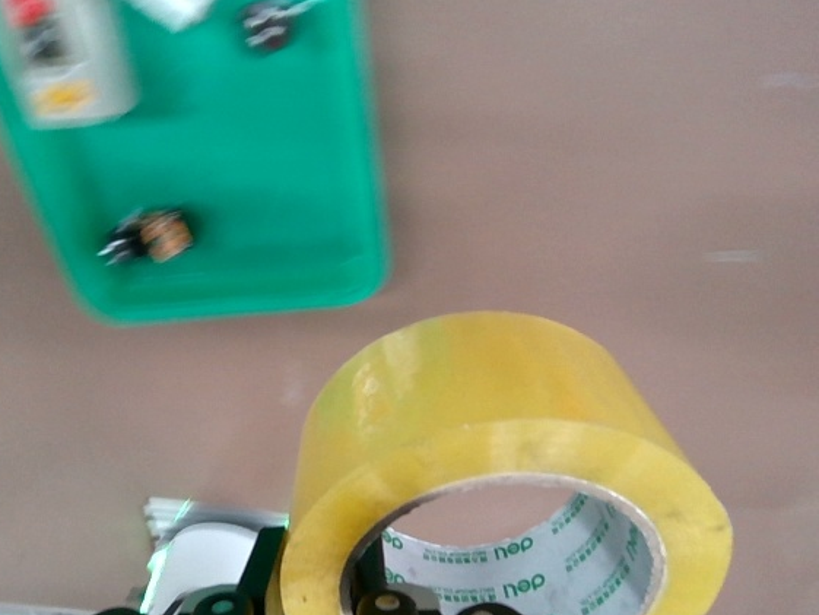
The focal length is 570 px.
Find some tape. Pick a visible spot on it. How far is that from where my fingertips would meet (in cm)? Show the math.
Where the fingertips would meet: pixel (320, 559), depth ≈ 16.4 cm
Tape: pixel (470, 400), depth ≈ 11.4 cm
Forward = object depth - fingertip depth = 11.4 - 16.4 = -5.0 cm
Right of the fingertips ≈ 3.3 cm
Down from the fingertips ≈ -5.1 cm
Distance = √(forward² + right² + down²) = √((-5.0)² + 3.3² + (-5.1)²) = 7.9 cm
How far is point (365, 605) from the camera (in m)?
0.12
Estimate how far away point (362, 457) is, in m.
0.12
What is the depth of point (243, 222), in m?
0.46
